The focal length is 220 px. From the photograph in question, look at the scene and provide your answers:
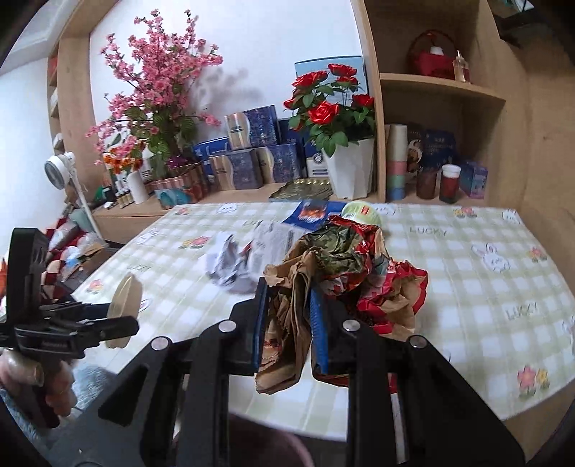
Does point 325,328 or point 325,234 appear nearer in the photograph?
point 325,328

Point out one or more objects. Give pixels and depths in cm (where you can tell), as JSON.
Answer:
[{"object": "lid", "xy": [124, 301], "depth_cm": 15.9}, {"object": "crumpled brown-and-red wrapper", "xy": [337, 272]}]

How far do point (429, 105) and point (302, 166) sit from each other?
2.014ft

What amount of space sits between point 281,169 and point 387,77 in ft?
1.842

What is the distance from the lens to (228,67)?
84.4 cm

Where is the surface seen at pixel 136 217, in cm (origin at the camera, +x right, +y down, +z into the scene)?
(-82.9, -7.1, 101.0)

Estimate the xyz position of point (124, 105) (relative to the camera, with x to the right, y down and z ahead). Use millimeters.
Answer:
(-810, -619, 736)

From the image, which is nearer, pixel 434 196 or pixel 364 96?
pixel 364 96

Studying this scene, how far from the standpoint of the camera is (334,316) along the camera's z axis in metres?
0.083

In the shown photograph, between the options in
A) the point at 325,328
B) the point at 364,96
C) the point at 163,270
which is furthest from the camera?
the point at 364,96

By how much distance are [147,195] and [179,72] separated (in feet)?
2.611

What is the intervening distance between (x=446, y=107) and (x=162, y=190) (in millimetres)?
1265

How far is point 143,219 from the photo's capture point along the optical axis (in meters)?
0.995

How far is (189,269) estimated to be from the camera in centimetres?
43.9

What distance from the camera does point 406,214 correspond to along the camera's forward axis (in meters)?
0.505

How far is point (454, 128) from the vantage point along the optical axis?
650 millimetres

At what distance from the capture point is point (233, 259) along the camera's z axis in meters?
0.370

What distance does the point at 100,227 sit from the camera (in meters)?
1.296
